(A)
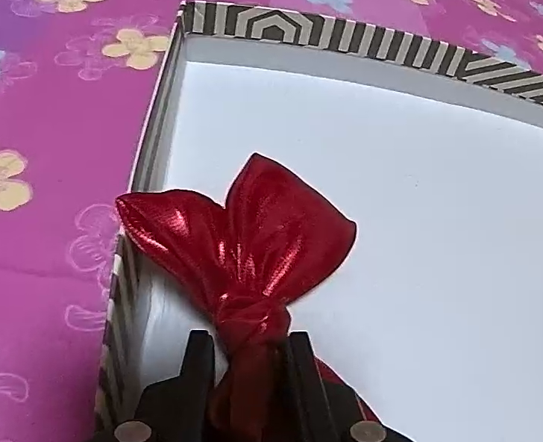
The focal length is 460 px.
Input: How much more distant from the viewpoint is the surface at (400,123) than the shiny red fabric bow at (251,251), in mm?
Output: I'd say 83 mm.
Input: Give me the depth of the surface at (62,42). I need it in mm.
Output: It's about 221 mm away.
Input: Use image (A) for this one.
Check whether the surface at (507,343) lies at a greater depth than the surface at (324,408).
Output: yes
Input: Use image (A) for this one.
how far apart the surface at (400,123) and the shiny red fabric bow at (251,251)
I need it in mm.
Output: About 123 mm.
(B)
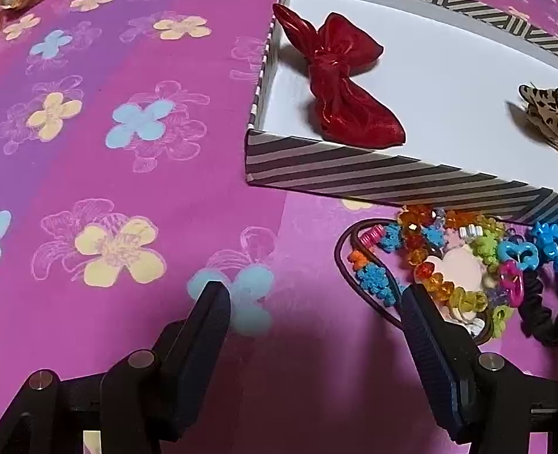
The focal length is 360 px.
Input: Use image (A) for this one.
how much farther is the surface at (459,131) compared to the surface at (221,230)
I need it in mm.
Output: Estimated 94 mm.
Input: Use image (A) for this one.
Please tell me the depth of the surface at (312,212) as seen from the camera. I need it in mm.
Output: Estimated at 149 mm.
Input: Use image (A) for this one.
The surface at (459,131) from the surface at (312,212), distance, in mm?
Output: Roughly 124 mm in a straight line.
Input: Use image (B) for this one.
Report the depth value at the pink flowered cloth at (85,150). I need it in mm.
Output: About 172 mm from the camera.
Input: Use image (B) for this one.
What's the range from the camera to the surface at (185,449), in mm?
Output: I'd estimate 115 mm.
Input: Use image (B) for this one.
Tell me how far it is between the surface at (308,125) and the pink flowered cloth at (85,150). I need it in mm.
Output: Roughly 124 mm.
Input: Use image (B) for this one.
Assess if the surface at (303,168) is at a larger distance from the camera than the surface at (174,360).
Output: yes
